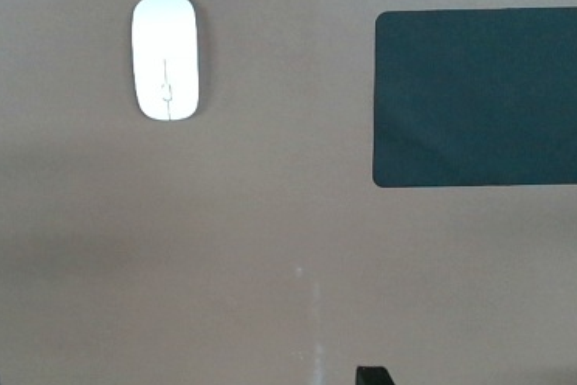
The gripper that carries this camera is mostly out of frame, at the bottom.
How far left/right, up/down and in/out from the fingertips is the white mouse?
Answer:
Looks like 0.039 m to the left, 0.146 m up and 0.384 m forward.
